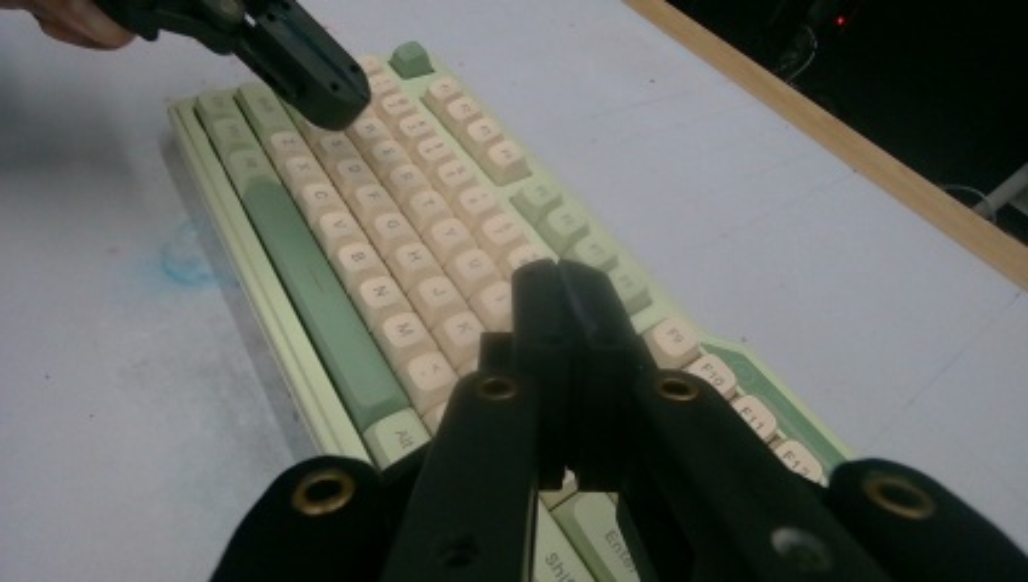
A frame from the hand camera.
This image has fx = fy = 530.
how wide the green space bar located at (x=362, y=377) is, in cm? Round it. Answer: 2
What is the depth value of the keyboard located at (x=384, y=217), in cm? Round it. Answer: 22
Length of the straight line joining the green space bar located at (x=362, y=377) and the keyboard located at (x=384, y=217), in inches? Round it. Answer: 3
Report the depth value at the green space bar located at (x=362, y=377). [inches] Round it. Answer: 7
